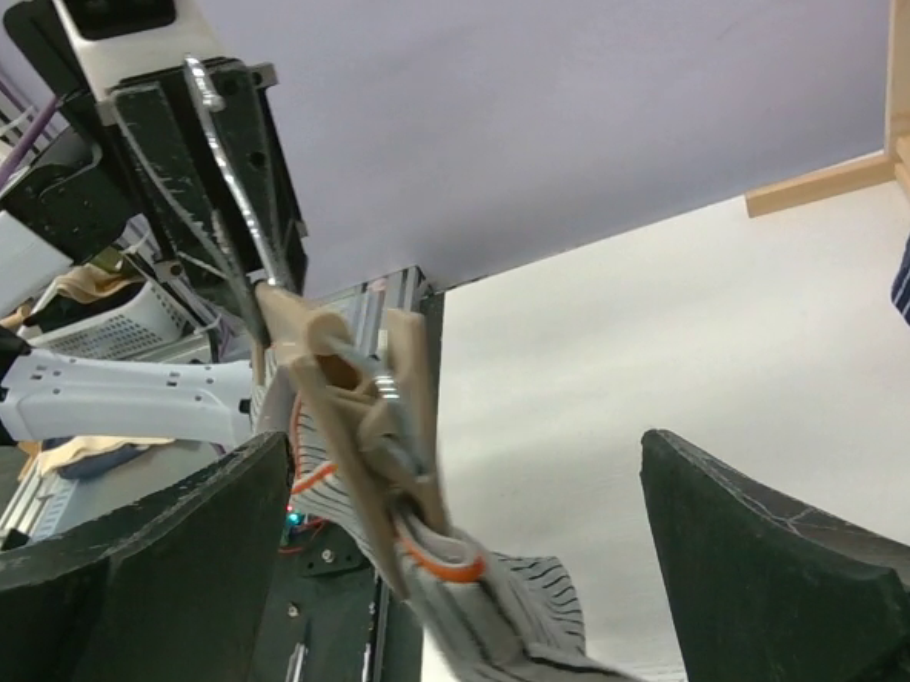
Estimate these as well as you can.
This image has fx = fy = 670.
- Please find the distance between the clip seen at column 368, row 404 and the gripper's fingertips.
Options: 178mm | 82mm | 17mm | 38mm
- 38mm
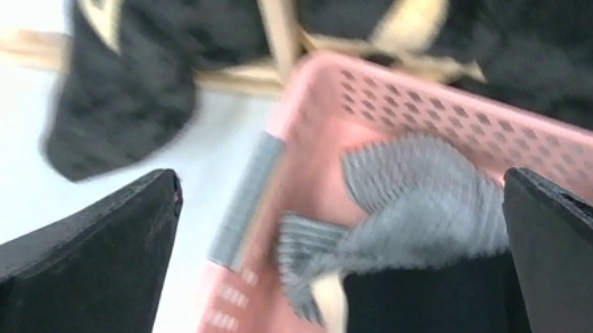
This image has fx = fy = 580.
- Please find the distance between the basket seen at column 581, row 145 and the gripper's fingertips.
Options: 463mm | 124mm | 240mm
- 240mm
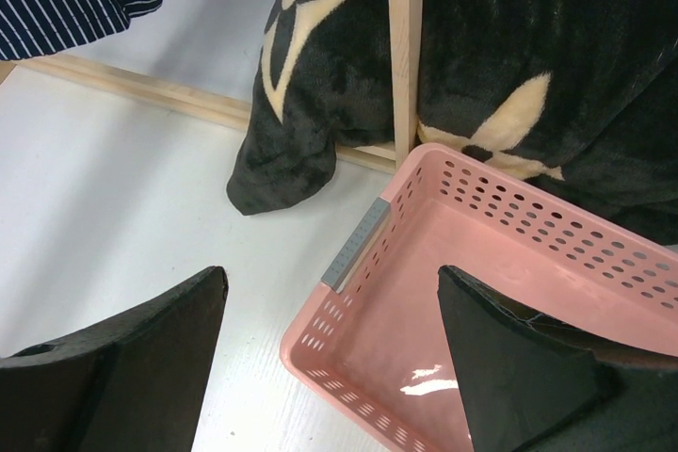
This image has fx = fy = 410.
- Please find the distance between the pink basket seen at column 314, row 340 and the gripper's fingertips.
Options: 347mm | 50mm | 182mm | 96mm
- 182mm
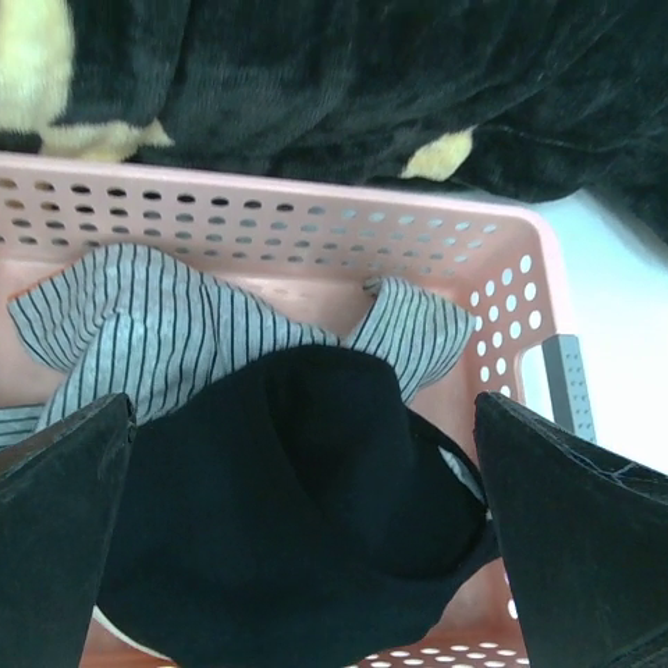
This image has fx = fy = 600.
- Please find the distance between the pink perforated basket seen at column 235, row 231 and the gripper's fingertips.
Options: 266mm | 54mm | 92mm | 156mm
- 156mm
